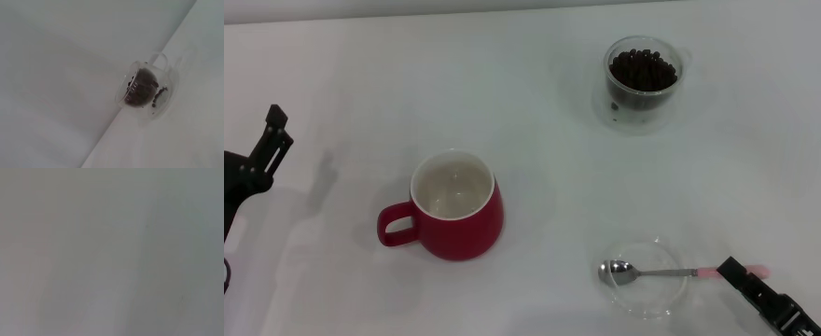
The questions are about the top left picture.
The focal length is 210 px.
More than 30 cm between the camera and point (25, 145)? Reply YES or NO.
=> YES.
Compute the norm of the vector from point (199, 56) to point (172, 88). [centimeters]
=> 6.6
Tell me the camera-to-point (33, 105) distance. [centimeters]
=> 65.9
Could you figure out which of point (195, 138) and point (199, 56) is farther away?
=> point (199, 56)
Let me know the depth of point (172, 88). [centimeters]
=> 34.9
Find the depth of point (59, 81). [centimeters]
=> 61.5
